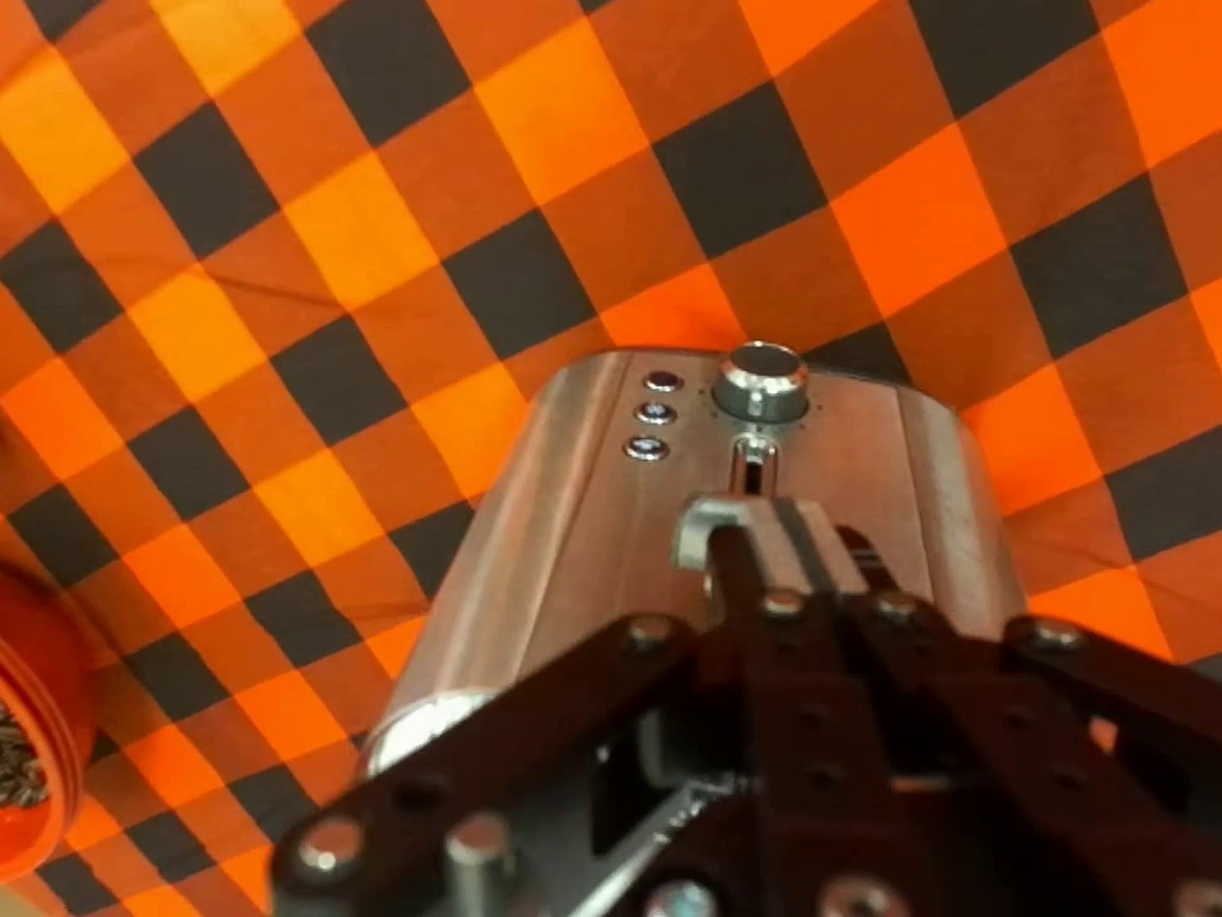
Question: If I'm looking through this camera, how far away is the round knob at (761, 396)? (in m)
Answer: 0.252 metres.

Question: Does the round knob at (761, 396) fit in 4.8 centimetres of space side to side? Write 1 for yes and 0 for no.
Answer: 1

